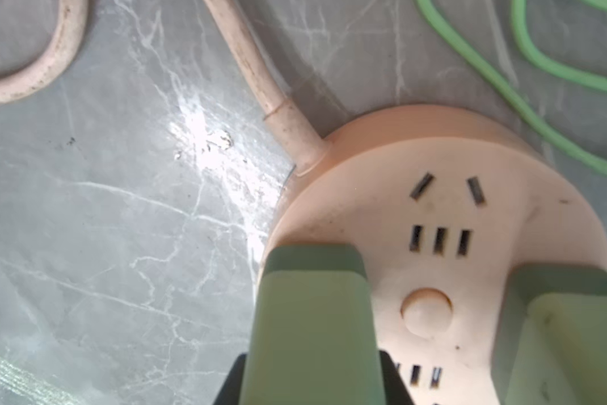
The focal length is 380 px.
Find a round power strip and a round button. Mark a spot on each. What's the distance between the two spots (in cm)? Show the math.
Round power strip: at (427, 186), depth ≈ 9.8 cm
Round button: at (427, 304), depth ≈ 10.5 cm
Offset across the image ≈ 3.1 cm
Depth offset = 10.5 - 9.8 = 0.7 cm
Straight-line distance = √(offset across the image² + depth offset²) = √(3.1² + 0.7²) = 3.2 cm
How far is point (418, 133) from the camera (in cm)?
9.9
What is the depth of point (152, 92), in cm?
12.5
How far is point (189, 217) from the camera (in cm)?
14.0
